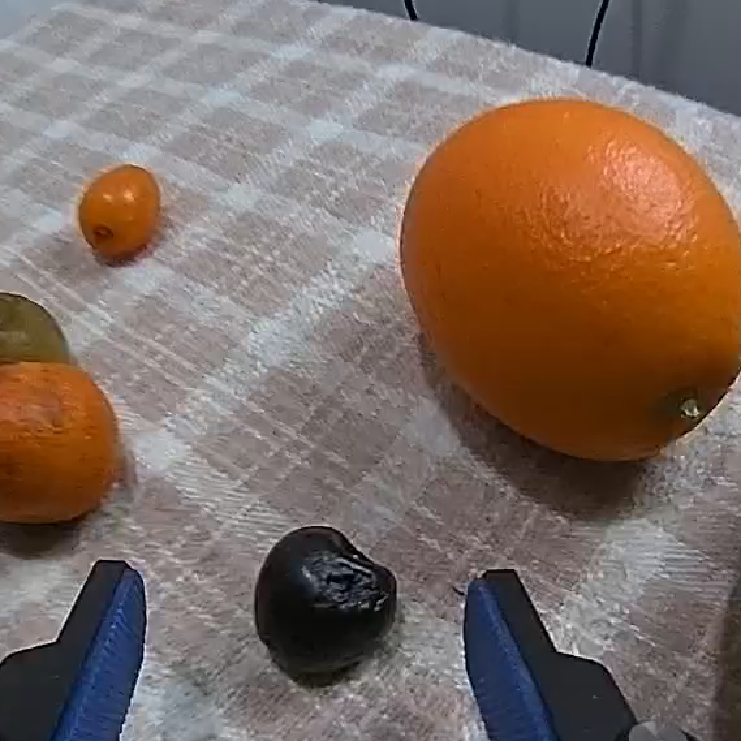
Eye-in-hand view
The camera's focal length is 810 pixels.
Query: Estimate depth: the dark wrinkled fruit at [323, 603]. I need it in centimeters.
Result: 13.0 cm
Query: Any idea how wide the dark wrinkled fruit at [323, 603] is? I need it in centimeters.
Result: 2.4 cm
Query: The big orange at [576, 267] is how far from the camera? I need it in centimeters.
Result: 12.4 cm
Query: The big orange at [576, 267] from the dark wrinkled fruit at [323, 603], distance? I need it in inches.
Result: 2.7 in
